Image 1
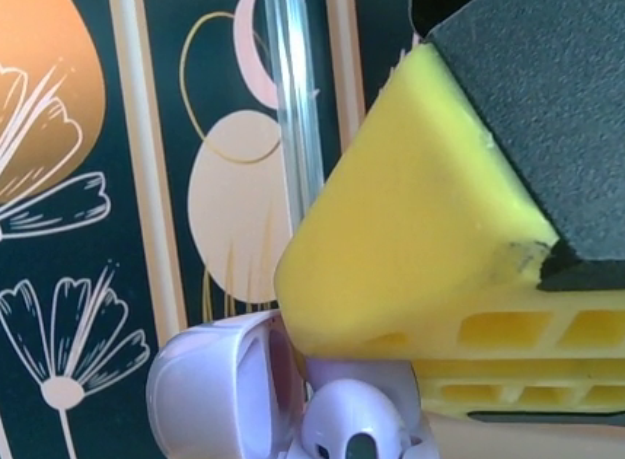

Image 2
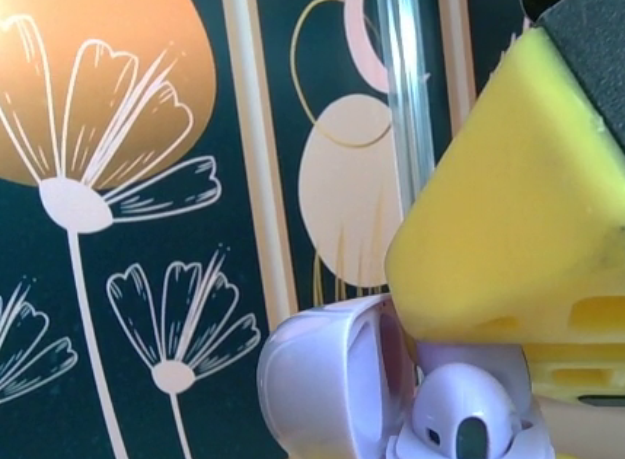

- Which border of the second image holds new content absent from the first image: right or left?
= left
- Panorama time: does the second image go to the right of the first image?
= no
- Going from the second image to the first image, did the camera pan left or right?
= right
